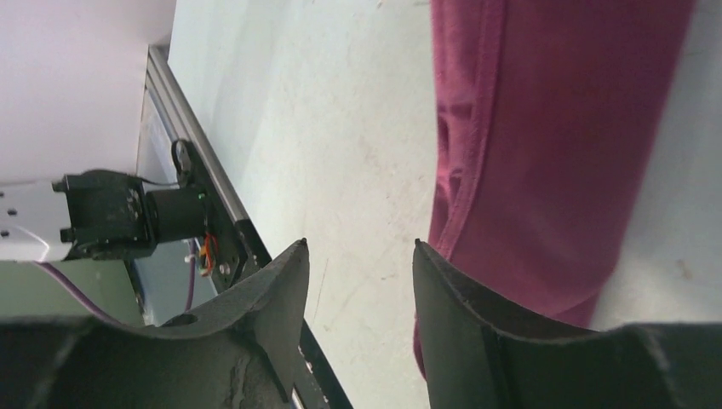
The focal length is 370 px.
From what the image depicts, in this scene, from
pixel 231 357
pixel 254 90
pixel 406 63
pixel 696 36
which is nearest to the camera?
pixel 231 357

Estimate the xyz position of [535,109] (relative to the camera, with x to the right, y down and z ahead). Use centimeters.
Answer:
(7.0, -3.9, 14.9)

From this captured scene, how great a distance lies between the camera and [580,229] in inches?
5.90

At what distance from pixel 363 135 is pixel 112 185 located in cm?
28.1

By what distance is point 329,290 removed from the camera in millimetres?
299

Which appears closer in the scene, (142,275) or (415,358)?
(415,358)

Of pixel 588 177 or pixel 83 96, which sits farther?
pixel 83 96

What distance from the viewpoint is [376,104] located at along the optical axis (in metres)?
0.237

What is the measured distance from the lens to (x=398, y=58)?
0.220 m

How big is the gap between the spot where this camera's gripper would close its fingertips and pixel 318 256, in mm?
162

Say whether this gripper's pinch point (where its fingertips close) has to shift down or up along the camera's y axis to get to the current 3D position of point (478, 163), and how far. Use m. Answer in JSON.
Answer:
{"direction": "up", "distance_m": 0.035}

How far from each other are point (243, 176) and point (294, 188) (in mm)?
94

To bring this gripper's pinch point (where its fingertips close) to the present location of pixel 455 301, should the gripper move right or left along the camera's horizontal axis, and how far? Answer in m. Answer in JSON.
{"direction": "right", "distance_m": 0.023}

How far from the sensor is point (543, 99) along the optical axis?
5.80 inches

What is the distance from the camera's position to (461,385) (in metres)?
0.076

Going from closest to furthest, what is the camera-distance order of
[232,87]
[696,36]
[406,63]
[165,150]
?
[696,36], [406,63], [232,87], [165,150]

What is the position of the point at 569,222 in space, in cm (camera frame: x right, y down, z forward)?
(8.5, 0.7, 15.1)

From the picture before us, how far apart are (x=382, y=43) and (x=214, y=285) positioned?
1.257ft

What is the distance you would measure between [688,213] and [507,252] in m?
0.065

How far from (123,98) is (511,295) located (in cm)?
68.3

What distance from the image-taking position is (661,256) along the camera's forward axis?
0.138 metres

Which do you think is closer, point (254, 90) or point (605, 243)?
point (605, 243)

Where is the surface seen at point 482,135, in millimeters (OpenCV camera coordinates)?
(51, -30, 157)

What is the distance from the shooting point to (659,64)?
0.128 meters

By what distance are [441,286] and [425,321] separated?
2.6 cm

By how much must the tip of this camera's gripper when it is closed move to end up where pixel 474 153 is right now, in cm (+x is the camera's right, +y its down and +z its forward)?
(5.0, -3.9, 1.1)

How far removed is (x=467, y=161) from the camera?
16.3 centimetres
